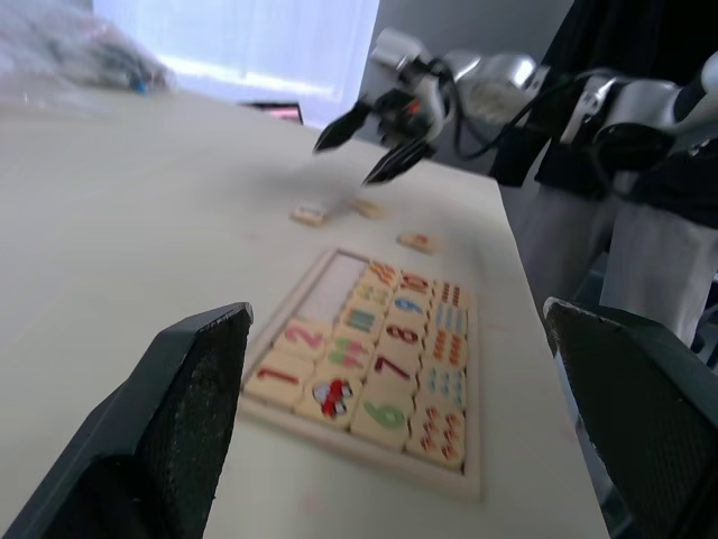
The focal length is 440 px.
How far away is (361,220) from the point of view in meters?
0.45

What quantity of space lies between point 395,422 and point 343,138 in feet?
1.07

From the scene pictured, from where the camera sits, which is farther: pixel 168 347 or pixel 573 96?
pixel 573 96

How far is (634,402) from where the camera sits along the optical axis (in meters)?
0.07

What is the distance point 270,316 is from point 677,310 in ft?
3.01

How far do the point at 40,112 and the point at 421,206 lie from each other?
0.44m

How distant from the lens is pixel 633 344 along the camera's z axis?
0.07 meters

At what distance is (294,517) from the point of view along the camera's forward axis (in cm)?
16.6

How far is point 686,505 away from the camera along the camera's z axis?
6.2 cm

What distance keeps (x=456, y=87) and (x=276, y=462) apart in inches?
15.90

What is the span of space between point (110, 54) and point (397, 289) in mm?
616

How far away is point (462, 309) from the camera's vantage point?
33.5cm

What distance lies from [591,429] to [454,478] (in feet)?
0.43

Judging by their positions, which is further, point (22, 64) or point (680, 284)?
point (680, 284)

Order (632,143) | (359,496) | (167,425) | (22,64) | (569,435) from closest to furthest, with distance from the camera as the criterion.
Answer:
(167,425), (359,496), (569,435), (632,143), (22,64)

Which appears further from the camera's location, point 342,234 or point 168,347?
point 342,234

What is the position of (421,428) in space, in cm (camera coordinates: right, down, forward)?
(3.0, 7.9, 21.7)

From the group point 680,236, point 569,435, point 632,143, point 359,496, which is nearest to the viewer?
point 359,496

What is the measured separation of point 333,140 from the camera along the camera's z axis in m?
0.46

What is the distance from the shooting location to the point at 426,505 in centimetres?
18.5

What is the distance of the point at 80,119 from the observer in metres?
0.50

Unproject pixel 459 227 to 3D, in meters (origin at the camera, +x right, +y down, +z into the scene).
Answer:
(0.113, -0.045, 0.501)

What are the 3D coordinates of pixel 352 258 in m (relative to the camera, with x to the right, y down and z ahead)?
(-0.006, -0.007, 0.367)
